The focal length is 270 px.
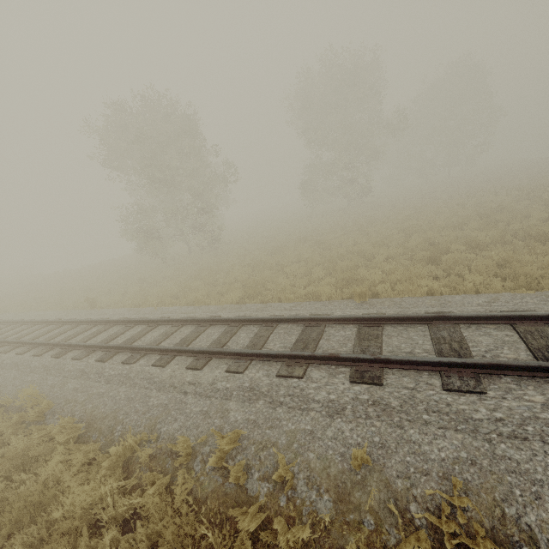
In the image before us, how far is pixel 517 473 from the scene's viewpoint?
305cm

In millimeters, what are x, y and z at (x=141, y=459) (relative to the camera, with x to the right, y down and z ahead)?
(-2178, 3038, 4512)

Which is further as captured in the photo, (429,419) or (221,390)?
(221,390)

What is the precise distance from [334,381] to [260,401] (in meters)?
1.37

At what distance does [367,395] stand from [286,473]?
168cm

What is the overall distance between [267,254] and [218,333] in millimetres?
10576

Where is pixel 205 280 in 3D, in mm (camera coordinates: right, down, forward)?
(-3595, 335, 14289)

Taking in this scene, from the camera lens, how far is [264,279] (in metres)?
12.5

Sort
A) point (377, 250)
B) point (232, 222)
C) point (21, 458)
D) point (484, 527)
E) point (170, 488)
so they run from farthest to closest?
point (232, 222), point (377, 250), point (21, 458), point (170, 488), point (484, 527)

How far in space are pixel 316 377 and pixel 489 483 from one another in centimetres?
261

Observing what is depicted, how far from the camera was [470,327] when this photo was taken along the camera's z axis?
5484 mm

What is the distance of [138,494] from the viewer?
4227mm

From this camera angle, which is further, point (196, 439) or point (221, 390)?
point (221, 390)

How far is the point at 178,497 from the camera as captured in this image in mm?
3744

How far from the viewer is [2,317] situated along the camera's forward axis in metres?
15.8

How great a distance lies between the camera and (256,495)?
12.1 feet

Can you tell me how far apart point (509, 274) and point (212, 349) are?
888cm

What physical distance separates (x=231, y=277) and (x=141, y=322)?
4.98m

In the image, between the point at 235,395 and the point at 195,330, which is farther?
the point at 195,330

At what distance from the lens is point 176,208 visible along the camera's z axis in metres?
19.2

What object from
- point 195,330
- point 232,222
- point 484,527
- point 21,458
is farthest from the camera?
point 232,222

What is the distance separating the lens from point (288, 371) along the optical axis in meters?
5.27

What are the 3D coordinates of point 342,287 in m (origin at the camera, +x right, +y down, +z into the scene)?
(2.44, 0.48, 9.84)
